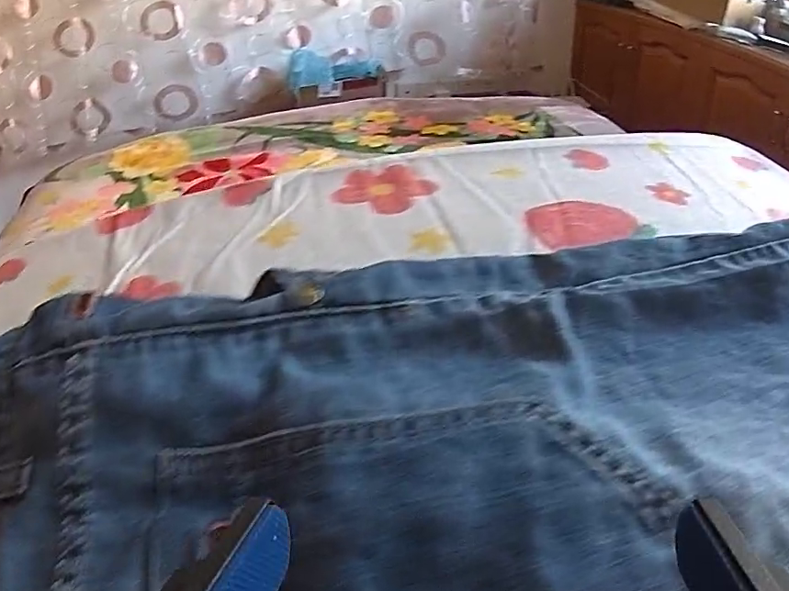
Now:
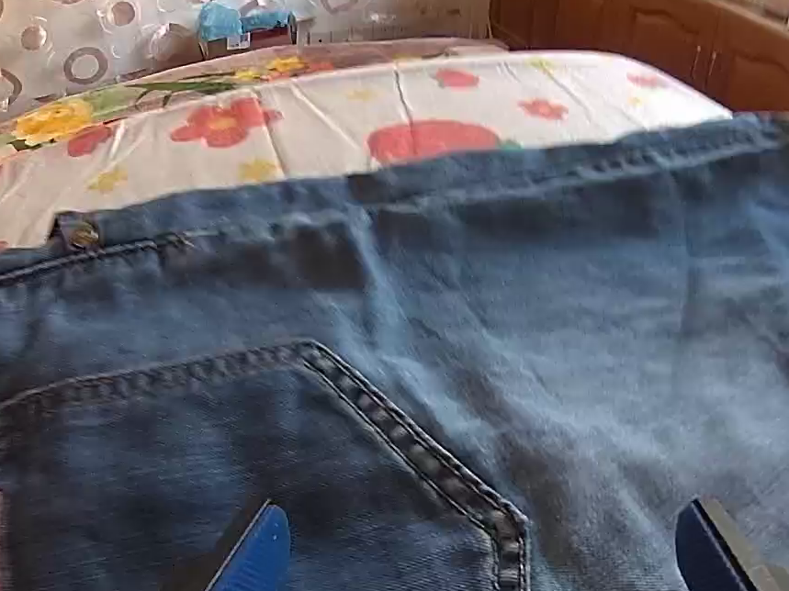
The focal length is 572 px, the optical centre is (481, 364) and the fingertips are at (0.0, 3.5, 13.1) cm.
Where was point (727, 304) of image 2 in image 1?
out of view
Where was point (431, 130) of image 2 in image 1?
[578, 211]
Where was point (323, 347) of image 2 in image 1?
[551, 405]
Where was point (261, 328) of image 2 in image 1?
[488, 387]
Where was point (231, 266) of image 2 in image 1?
[449, 332]
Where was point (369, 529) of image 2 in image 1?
[606, 542]
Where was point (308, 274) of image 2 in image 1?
[516, 344]
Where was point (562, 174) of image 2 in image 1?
[705, 264]
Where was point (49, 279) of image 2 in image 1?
[275, 330]
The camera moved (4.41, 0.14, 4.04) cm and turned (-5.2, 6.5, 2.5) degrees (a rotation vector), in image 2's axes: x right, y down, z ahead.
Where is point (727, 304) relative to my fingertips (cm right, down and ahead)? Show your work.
In image 1: out of view, so can't triangulate
Estimated depth ≈ 20.8 cm
Right of the camera ≈ 9.6 cm
Down from the camera ≈ -2.4 cm
Offset = (right, down, depth) − fingertips = (9.6, -2.4, 20.8) − (0.0, 3.5, 13.1) = (9.6, -5.9, 7.7) cm
Between the fingers? no
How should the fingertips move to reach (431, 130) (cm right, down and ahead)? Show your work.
In image 1: (578, 211)
Lens distortion: too large to triangulate
Estimated depth ≈ 29.6 cm
Right of the camera ≈ -2.8 cm
Down from the camera ≈ -12.9 cm
Offset = (right, down, depth) − fingertips = (-2.8, -12.9, 29.6) − (0.0, 3.5, 13.1) = (-2.8, -16.4, 16.5) cm
Between the fingers? no
